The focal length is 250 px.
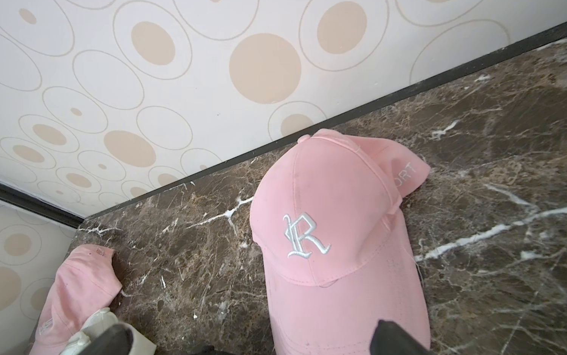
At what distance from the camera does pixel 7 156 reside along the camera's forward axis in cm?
51.2

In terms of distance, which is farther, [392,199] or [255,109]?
[255,109]

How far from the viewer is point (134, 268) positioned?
1.520 ft

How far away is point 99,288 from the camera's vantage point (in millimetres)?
427

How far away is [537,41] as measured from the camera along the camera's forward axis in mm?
325

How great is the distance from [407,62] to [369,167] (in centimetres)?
20.1

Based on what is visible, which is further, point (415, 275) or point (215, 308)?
point (215, 308)

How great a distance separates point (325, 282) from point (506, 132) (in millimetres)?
225

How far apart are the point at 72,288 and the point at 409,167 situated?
0.575m

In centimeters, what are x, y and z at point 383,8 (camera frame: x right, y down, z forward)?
(11.2, -18.0, 31.8)

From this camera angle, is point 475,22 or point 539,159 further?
point 475,22

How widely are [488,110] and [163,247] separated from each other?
0.502m

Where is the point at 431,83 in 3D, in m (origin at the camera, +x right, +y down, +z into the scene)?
(0.190, -0.114, 0.366)

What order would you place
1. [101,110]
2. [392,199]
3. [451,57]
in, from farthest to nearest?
[101,110] > [451,57] > [392,199]

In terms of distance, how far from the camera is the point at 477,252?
24.0 centimetres

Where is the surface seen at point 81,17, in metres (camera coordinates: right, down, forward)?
(-0.263, -0.193, 0.308)

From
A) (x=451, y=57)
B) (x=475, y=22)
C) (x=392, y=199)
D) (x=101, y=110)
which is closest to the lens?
(x=392, y=199)

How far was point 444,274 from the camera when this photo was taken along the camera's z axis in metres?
0.243

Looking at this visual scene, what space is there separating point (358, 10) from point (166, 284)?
1.499 feet

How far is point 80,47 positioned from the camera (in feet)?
1.112

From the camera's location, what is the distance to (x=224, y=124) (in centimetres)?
45.5

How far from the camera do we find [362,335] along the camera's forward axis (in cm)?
21.0

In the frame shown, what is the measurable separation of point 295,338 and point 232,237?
0.585 ft
